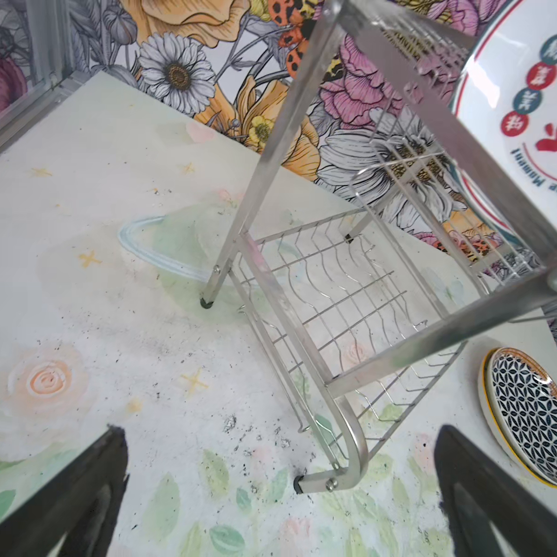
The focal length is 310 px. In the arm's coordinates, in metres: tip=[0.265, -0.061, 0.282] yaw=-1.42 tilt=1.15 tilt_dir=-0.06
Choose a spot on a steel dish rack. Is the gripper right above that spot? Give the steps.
Steel dish rack: pixel (360, 333)
Spot straight below the gripper: (158, 495)
Error right in the image ≈ 0.266 m
Error up in the image ≈ 0.203 m
Image right, in the arm's axes = (cos(yaw), sin(yaw)) = (cos(-1.42), sin(-1.42)) = (0.150, -0.989)
Image up, in the arm's axes = (-sin(yaw), cos(yaw)) = (0.989, 0.150)
Move = error right × image right + error up × image up = 0.266 × (0.150, -0.989) + 0.203 × (0.989, 0.150) = (0.241, -0.233) m
Goal = tip + move = (0.265, -0.061) + (0.241, -0.233) = (0.506, -0.294) m
Distance to move = √(0.241² + (-0.233)²) = 0.335 m
Lined up (within 0.02 m)? 0.335 ≥ 0.02, so no
